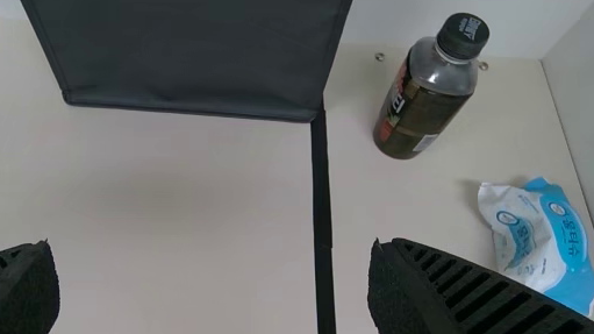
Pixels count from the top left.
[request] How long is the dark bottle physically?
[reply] It's about 16.7 cm long.
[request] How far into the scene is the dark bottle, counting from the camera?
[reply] Maybe 42.3 cm.
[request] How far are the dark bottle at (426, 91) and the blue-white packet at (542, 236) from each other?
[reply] About 17.5 cm, straight-line.
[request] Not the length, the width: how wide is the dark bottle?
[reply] Approximately 6.9 cm.
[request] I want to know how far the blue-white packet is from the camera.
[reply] It's about 42.6 cm away.
